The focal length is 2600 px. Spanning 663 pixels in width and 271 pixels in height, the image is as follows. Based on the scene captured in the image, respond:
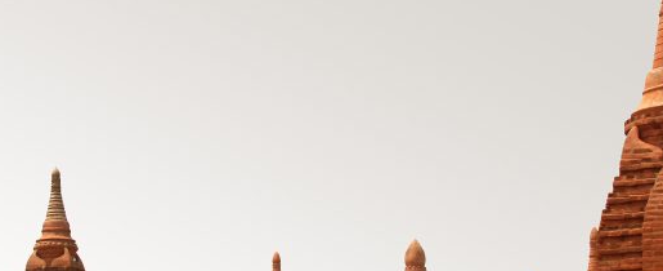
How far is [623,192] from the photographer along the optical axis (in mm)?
68166

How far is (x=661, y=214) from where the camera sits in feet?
220

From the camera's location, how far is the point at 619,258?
222ft

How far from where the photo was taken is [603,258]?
67.8 m

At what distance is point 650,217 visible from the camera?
220ft

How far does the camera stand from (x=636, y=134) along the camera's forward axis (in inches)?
2702

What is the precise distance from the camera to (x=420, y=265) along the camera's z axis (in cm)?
5583

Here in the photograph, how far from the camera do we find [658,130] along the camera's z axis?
68.6 metres

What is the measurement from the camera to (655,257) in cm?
6689
